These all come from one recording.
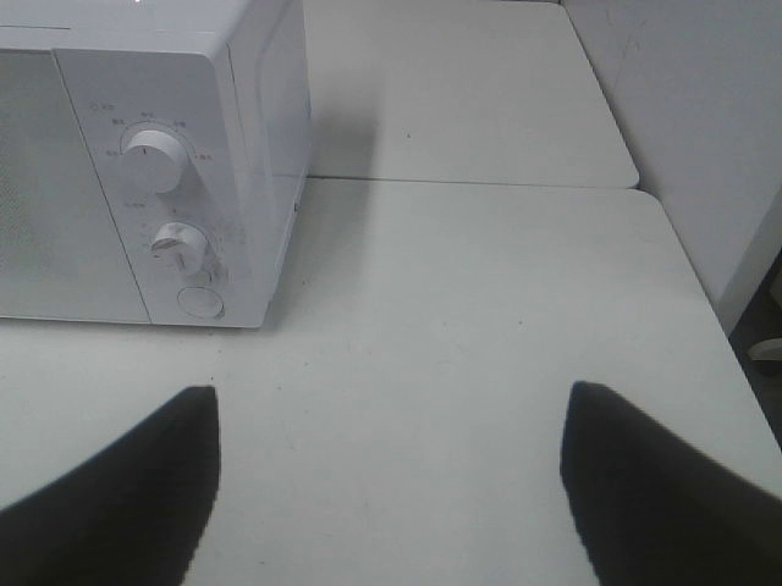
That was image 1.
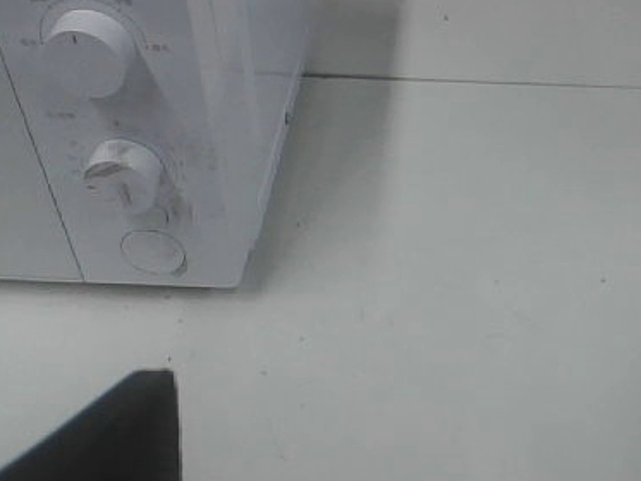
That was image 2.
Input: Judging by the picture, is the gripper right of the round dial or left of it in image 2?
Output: right
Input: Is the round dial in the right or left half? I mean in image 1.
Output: left
